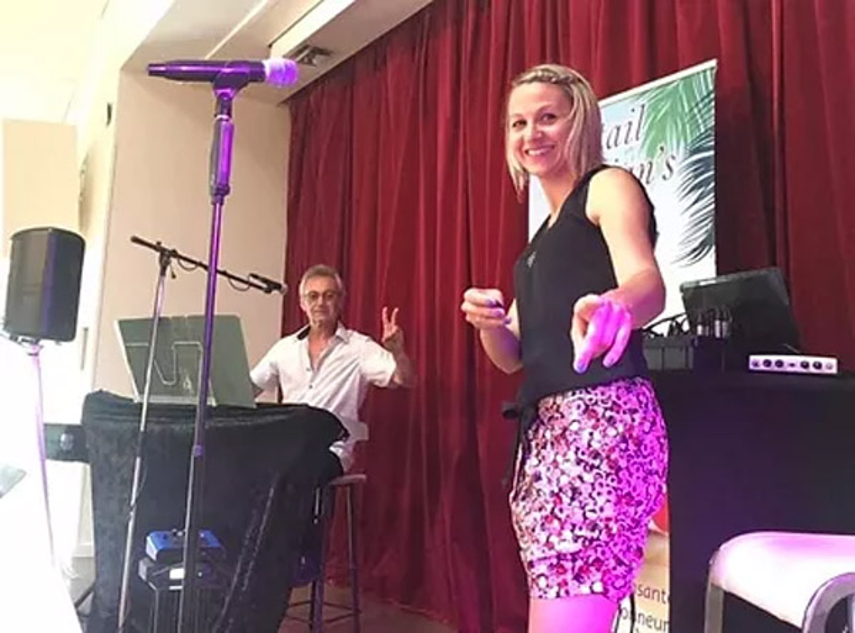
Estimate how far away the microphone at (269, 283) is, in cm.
314.2
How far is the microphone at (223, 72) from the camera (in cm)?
193.5
